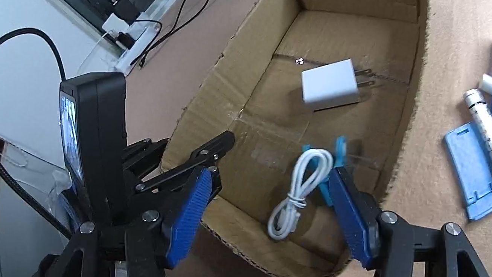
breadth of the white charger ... 0.048 m
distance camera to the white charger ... 0.192 m
